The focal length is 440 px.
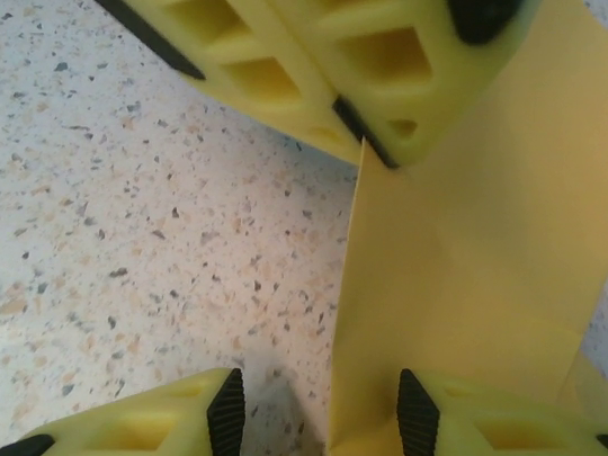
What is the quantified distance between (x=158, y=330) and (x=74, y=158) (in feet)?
0.185

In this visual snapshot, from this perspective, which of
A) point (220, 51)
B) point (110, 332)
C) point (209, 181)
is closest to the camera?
point (220, 51)

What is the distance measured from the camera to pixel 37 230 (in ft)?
0.379

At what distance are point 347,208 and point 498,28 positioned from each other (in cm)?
9.3

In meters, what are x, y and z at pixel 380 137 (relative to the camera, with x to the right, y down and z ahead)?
(0.012, -0.014, 0.070)

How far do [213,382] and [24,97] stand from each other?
0.354ft

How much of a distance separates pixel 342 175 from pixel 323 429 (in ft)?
0.242

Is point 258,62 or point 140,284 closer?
point 258,62

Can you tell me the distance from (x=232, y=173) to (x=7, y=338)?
70 millimetres

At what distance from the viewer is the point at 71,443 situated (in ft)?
0.202

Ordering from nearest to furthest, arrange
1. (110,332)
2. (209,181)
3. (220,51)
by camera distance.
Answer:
(220,51)
(110,332)
(209,181)

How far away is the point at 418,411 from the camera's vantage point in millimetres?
77

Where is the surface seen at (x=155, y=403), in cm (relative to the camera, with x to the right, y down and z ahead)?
(-2.5, 2.9, 7.3)

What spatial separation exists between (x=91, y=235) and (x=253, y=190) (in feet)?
0.150

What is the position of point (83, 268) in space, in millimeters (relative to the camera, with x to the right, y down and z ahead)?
(-56, 10, 113)

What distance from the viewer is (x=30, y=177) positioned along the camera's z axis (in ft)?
0.399

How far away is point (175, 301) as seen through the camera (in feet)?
0.372

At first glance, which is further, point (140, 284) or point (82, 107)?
point (82, 107)

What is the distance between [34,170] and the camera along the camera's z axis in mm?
123

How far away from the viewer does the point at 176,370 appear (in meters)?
0.106

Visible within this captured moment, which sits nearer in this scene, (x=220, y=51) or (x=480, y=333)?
(x=220, y=51)

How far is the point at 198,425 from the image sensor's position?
0.217 ft

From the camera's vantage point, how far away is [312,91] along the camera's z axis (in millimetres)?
63
